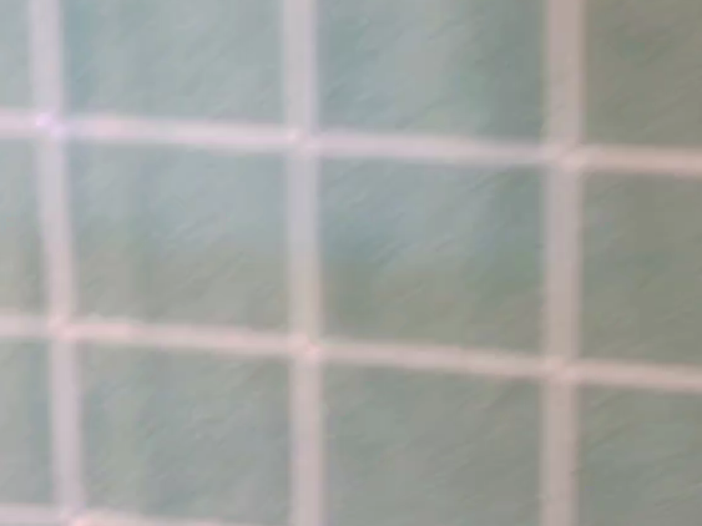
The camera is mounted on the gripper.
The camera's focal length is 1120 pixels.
From where the picture was taken, the spot at pixel x=614, y=10 is about 0.19 m away.
Taking depth into account, the spot at pixel x=614, y=10 and the spot at pixel x=491, y=24 are 0.02 m apart.
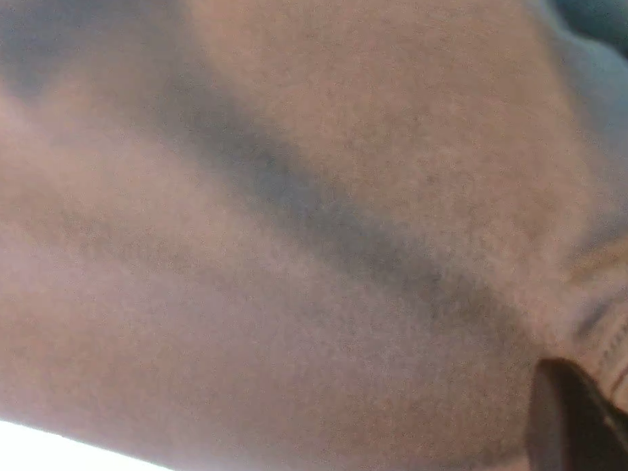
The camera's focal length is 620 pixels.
From where the picture was taken, the spot at pixel x=15, y=225 is about 0.16 m away.
Taking depth into account, the spot at pixel x=587, y=404 and the spot at pixel x=418, y=405 are 0.05 m apart.
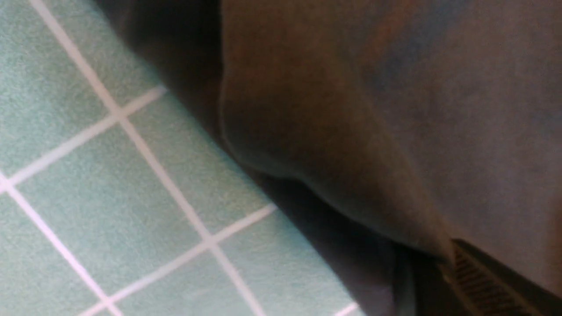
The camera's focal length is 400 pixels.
From where the picture was taken, the spot at pixel x=489, y=218 is about 0.14 m away.
Taking depth into account, the spot at pixel x=428, y=36 and the spot at pixel x=485, y=66 are 0.02 m apart.
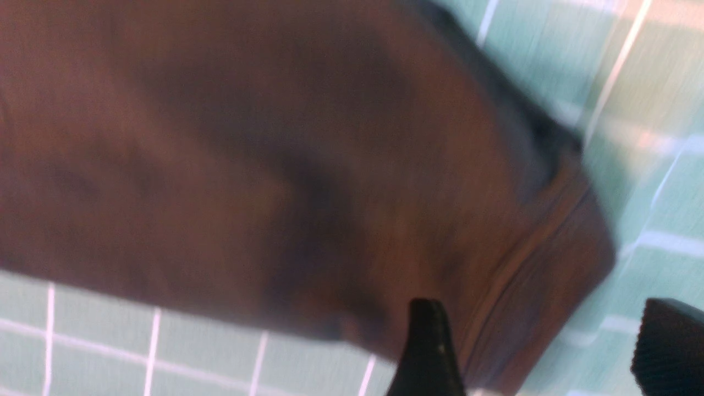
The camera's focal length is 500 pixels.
From where the picture was taken, the spot at pixel x=276, y=47 is about 0.16 m away.
Taking depth into account, the spot at pixel x=108, y=344 and the spot at pixel x=329, y=236 are 0.11 m apart.
